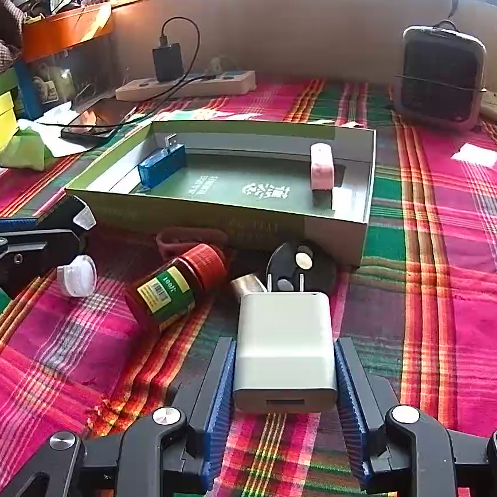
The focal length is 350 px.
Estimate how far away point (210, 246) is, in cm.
20.6
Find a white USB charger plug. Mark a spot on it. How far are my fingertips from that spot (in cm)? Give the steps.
Where the fingertips would meet: pixel (283, 357), depth: about 12.9 cm
White USB charger plug: pixel (285, 348), depth: about 11.0 cm
Ahead = object depth - fingertip depth = 11.0 - 12.9 = -1.9 cm
Right of the fingertips: about 0.0 cm
Down from the fingertips: about -0.8 cm
Distance = sqrt(ahead^2 + right^2 + down^2) = sqrt((-1.9)^2 + 0.0^2 + (-0.8)^2) = 2.1 cm
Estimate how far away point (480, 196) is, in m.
0.291
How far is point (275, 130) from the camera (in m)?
0.329
